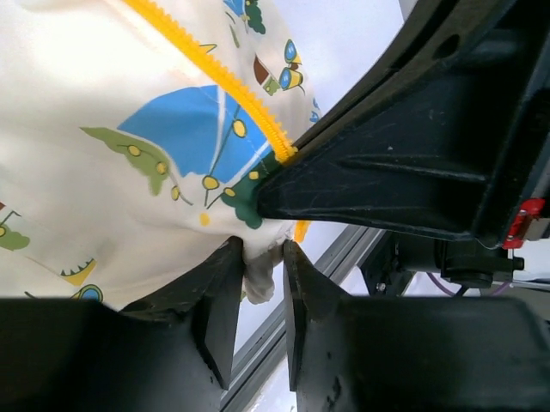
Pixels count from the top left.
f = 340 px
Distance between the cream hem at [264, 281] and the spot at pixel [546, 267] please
I'd say 34.7 centimeters.

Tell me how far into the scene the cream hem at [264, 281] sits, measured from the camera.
Estimated at 15.4 centimeters.

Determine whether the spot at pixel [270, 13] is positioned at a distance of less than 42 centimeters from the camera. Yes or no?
yes

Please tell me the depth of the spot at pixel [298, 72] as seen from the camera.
About 32.5 centimeters.

